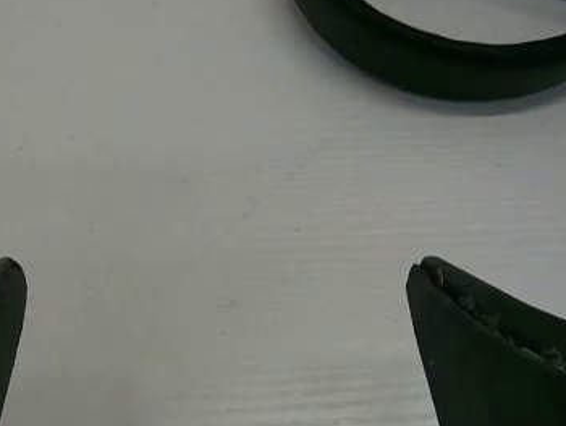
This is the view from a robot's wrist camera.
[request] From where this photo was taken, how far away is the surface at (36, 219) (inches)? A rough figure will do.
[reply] About 10 inches
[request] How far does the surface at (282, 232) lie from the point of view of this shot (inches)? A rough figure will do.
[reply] About 10 inches
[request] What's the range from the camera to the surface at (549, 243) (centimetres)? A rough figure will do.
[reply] About 24 centimetres
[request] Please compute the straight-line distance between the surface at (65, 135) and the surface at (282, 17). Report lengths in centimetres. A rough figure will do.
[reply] About 11 centimetres
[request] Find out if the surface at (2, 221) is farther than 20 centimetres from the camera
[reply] Yes
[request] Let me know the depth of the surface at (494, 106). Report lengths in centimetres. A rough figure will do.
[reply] About 26 centimetres
